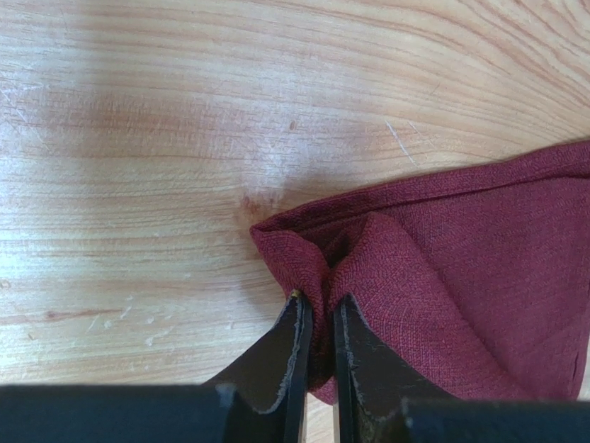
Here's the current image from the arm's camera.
Q1. What's the spacing between the jaw tips and the maroon napkin at (x=484, y=266)? Answer in centimeters. No need to be exact. Number only.
A1. 8

